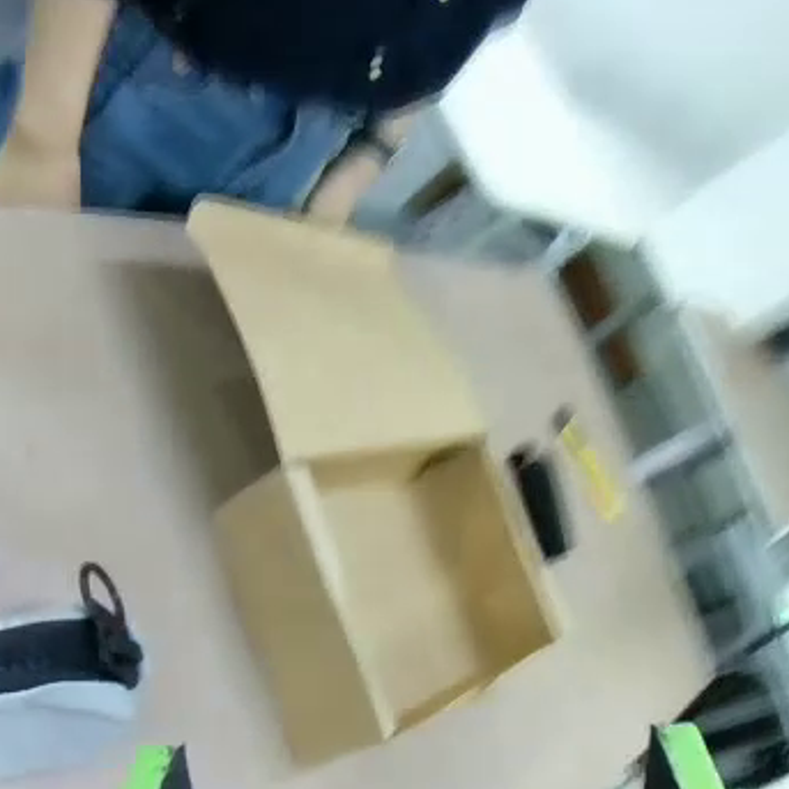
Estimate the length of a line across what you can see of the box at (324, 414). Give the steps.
Physical size ≈ 40.6 cm
Edge pixels: (247, 210), (437, 711)
Size in pixels = √((437 - 247)² + (711 - 210)²) = 536 px
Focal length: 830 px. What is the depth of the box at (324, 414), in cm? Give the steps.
Depth = focal length · physical size / size in pixels = 830 · 40.6 / 536 = 62.9 cm
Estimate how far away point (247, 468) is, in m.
0.607
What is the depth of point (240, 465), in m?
0.602
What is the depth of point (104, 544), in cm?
50.2
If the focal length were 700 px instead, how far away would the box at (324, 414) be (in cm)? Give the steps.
Depth = focal length · physical size / size in pixels = 700 · 40.6 / 536 = 53.0 cm
